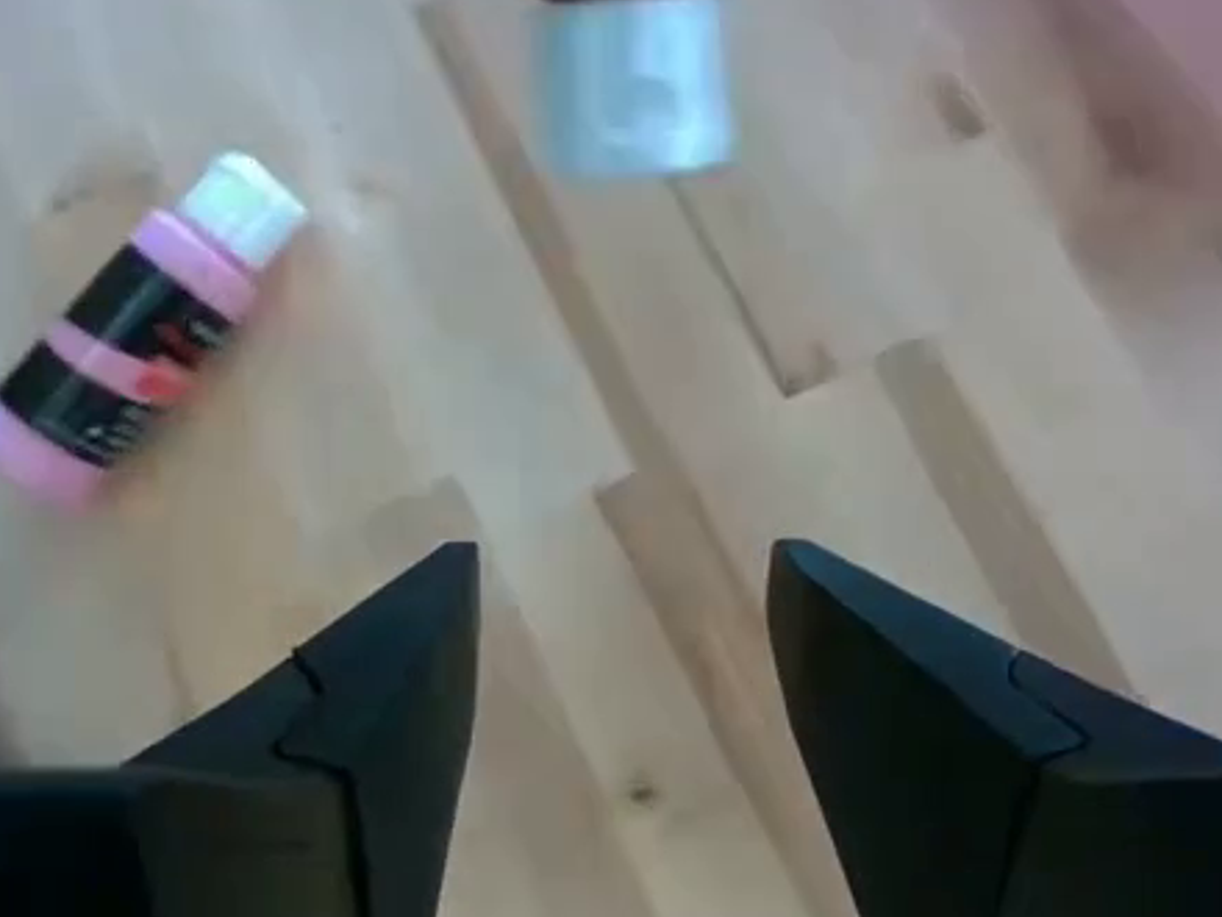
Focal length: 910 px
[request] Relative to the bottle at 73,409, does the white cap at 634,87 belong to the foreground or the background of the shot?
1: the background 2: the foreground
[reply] 2
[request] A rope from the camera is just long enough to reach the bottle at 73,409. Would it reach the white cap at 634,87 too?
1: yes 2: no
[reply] 1
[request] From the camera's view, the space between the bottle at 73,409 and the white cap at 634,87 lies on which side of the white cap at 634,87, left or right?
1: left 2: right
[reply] 1
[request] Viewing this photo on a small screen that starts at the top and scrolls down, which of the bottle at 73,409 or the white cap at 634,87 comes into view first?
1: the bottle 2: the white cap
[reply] 2
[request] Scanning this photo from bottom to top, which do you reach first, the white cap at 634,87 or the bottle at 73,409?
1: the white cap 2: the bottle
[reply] 2
